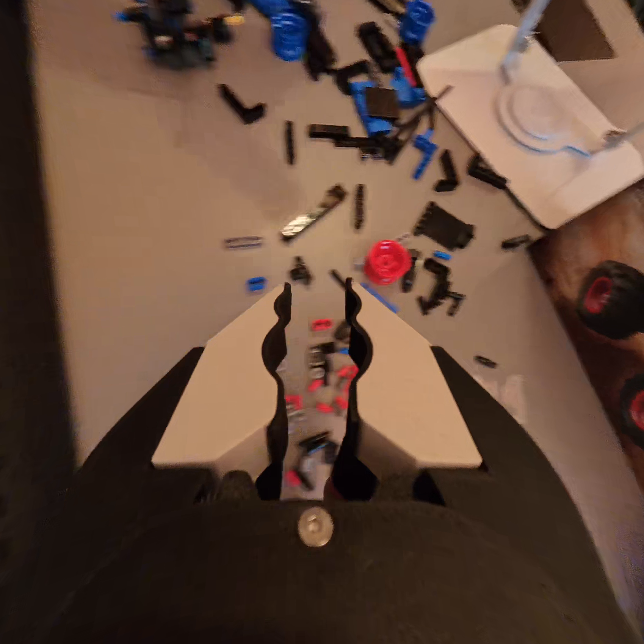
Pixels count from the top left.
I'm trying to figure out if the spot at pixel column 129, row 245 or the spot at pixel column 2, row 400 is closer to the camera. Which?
spot at pixel column 2, row 400

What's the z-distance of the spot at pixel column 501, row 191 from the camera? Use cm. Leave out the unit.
29.1

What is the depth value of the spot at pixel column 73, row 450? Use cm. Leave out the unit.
18.5

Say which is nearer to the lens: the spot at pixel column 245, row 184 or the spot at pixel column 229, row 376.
spot at pixel column 229, row 376

